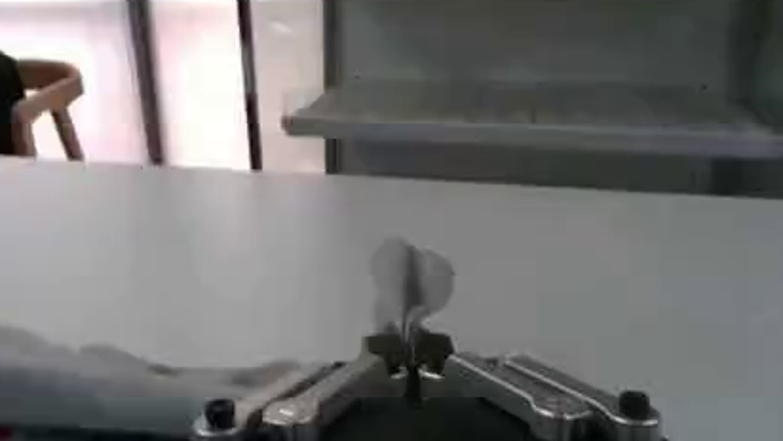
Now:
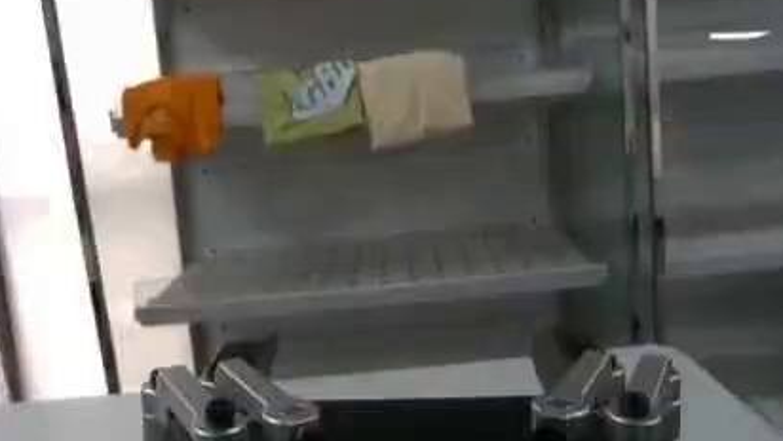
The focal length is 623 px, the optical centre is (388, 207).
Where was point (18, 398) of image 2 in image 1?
[161, 196]
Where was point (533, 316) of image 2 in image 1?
[680, 191]
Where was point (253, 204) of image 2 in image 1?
[402, 32]
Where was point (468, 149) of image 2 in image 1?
out of view
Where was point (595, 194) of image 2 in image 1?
out of view
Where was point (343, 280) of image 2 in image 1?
[491, 117]
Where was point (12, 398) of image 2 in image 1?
[156, 195]
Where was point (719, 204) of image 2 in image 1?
out of view
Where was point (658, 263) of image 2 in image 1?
out of view
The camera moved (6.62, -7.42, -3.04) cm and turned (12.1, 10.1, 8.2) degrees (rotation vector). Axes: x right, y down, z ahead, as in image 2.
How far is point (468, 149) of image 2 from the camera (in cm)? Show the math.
Same point in image 1: out of view, so can't triangulate
Estimated depth ≈ 151.2 cm
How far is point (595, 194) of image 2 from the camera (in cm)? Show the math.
Same point in image 1: out of view, so can't triangulate
Estimated depth ≈ 122.3 cm
